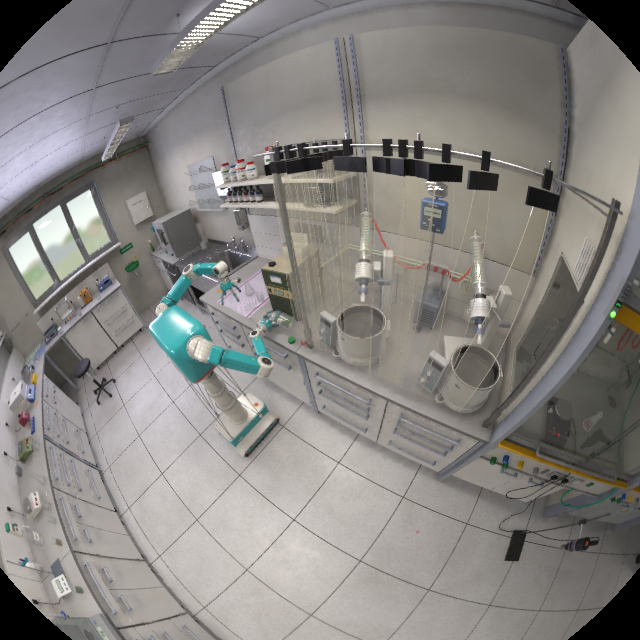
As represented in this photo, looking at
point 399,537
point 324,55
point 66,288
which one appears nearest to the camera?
point 324,55

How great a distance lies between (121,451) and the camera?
5.873 feet

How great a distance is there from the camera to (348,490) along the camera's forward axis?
1552 mm

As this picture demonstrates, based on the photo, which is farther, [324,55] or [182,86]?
[182,86]

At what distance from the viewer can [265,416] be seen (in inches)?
78.10

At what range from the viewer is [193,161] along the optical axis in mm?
2256

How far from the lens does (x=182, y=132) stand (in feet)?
6.609

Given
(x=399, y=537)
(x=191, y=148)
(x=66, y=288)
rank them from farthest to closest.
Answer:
(x=66, y=288), (x=191, y=148), (x=399, y=537)

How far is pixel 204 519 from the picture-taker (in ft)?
4.521

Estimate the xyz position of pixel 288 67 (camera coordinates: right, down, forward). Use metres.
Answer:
(-0.209, -1.678, 0.984)

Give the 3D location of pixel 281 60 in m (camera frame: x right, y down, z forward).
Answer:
(-0.260, -1.753, 0.956)

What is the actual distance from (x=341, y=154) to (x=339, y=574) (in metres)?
2.691

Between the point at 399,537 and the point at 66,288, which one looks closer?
the point at 399,537

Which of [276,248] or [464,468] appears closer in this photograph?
[464,468]

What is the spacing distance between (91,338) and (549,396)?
4.650 metres

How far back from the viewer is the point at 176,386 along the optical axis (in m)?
2.446

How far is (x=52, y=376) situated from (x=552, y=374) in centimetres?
579.3

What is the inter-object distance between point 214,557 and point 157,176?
16.661 feet

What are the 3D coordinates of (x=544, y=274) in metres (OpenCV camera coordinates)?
(1.168, -0.237, 0.871)

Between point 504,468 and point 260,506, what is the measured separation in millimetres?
1735

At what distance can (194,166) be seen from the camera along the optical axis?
2.287m

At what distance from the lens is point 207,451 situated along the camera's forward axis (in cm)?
186.5

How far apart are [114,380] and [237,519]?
2.612 m
